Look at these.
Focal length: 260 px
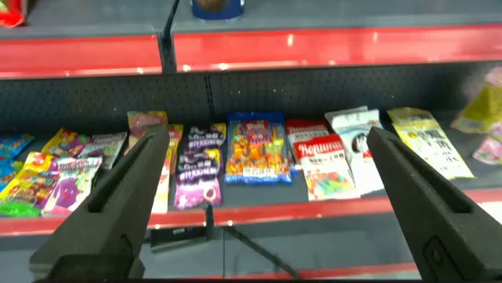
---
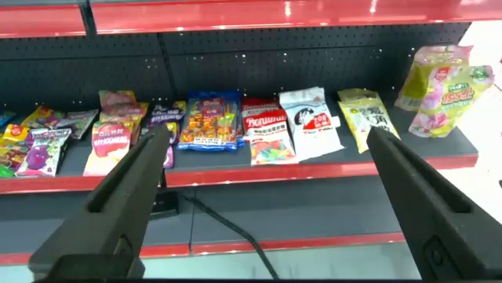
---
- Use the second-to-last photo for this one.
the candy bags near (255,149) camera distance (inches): 25.2
